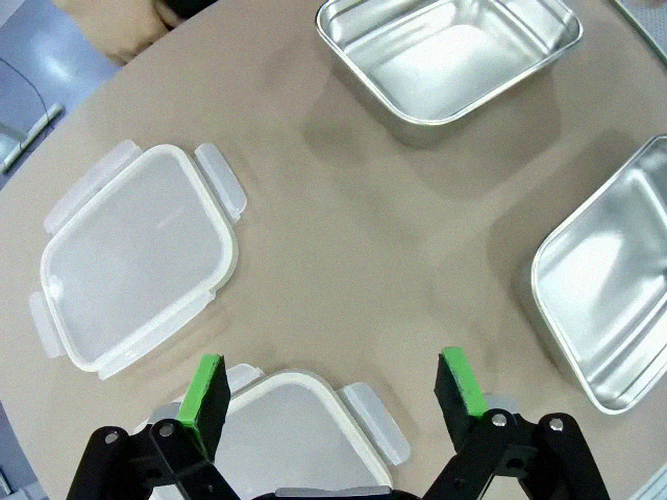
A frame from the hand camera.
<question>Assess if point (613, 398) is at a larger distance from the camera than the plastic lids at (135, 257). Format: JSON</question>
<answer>{"value": false}</answer>
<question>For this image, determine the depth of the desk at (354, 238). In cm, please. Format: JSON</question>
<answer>{"value_cm": 25.6}</answer>
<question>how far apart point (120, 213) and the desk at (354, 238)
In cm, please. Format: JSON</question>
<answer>{"value_cm": 19.1}</answer>
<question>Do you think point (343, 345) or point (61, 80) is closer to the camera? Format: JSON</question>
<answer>{"value": "point (343, 345)"}</answer>
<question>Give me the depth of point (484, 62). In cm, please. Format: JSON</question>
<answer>{"value_cm": 26.3}</answer>
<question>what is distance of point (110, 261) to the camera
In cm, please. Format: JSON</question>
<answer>{"value_cm": 27.2}</answer>
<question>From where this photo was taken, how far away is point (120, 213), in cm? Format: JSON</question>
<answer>{"value_cm": 27.5}</answer>
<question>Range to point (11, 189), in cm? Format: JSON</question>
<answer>{"value_cm": 30.3}</answer>
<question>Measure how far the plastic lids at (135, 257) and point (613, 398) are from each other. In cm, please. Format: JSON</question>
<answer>{"value_cm": 35.7}</answer>
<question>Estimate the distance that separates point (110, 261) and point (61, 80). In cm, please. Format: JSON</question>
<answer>{"value_cm": 182.7}</answer>
